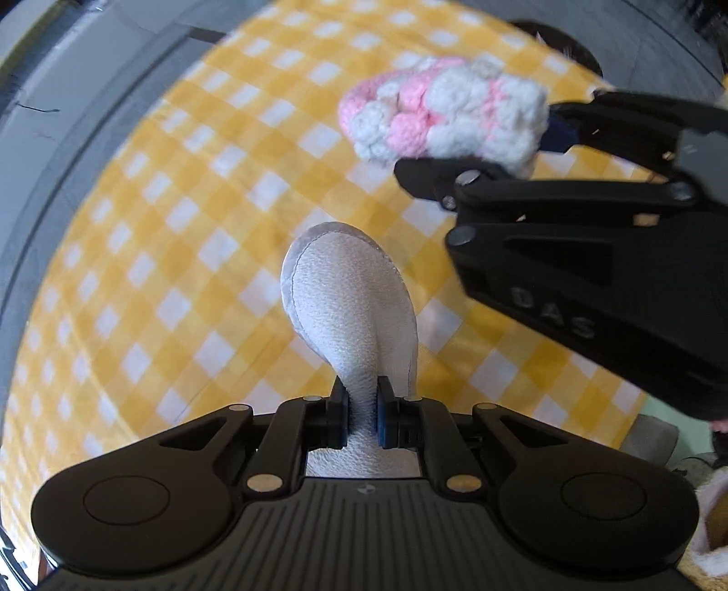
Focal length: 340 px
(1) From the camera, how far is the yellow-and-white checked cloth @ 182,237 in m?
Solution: Roughly 0.272 m.
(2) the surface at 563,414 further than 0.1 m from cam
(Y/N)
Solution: Y.
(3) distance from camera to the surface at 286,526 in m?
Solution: Roughly 0.050 m.
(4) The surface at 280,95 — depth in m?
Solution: Roughly 0.287 m.
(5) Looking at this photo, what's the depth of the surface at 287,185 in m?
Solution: Roughly 0.272 m.
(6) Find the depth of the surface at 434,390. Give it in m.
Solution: Roughly 0.247 m.
